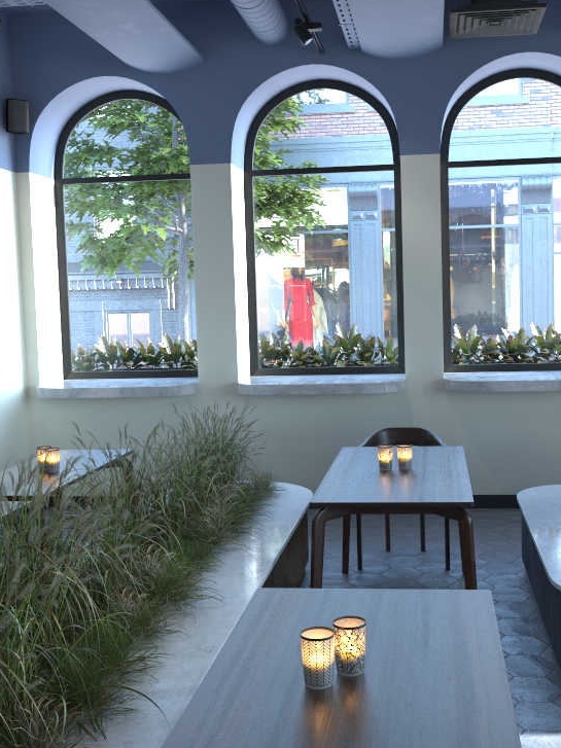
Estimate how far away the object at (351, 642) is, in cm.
213.0
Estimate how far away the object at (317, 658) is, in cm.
206.5
